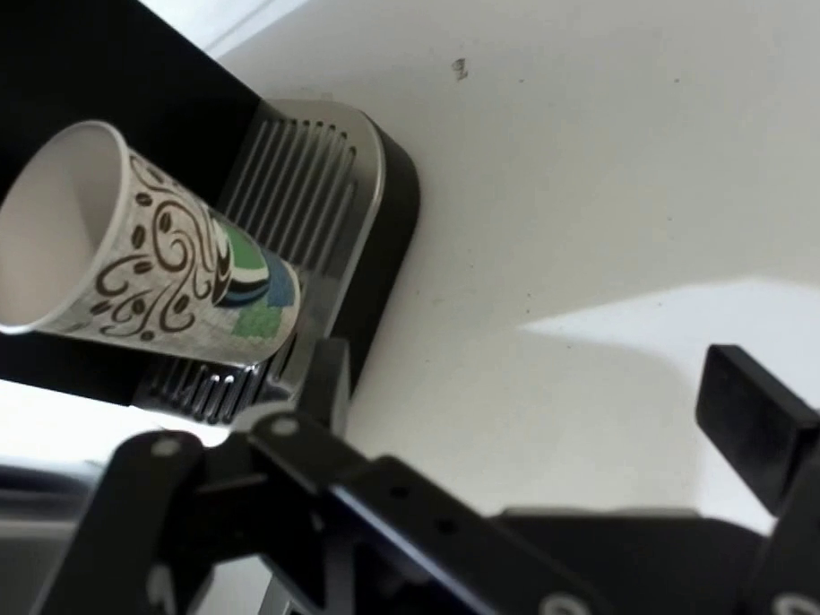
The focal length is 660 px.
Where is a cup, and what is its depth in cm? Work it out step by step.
Position in the image: (179, 255)
Opposite edges: (132, 349), (159, 168)
Size in pixels = sqrt((159 - 132)**2 + (349 - 168)**2) = 183 px
Real size ~ 7.4 cm
Depth = focal length * real size / size in pixels = 660 * 7.4 / 183 = 26.7 cm
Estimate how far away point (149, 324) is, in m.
0.259
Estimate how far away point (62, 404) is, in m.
0.469
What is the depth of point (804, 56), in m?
0.274
